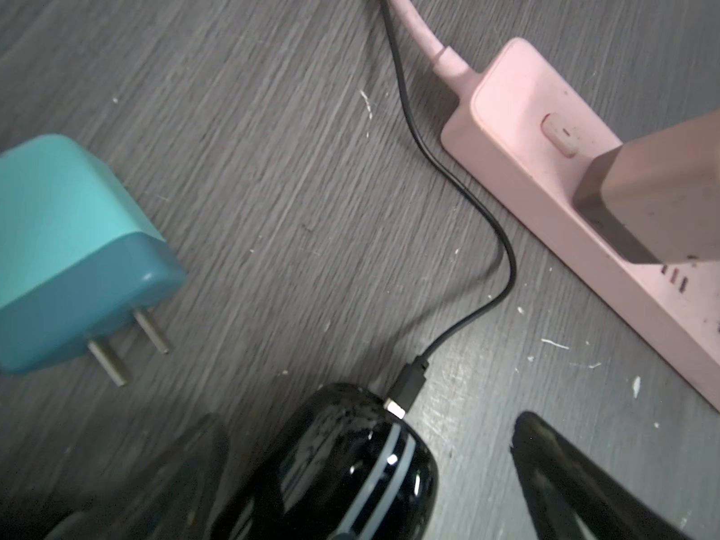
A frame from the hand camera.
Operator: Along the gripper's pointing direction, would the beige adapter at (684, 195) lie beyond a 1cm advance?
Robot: yes
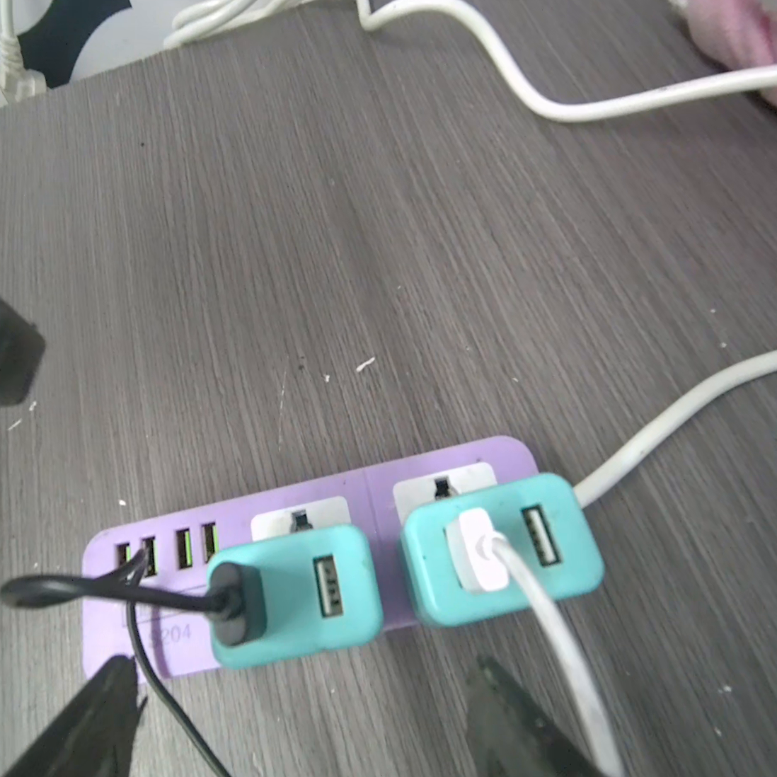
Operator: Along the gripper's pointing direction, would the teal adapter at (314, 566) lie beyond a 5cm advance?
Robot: no
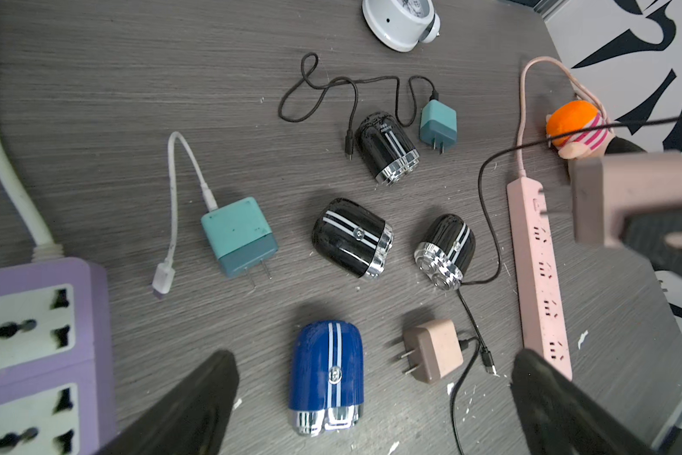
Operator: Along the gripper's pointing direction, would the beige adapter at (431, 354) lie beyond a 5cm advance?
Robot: yes
